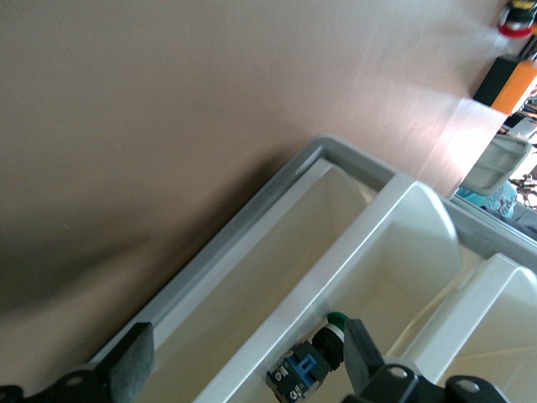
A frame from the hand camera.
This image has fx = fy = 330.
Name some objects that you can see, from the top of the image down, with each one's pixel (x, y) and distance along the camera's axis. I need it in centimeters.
- orange and black box: [510, 80], 55.2 cm
- white plastic bin: [393, 260], 25.3 cm
- white plastic bin: [216, 318], 23.1 cm
- white plastic bin: [487, 329], 24.3 cm

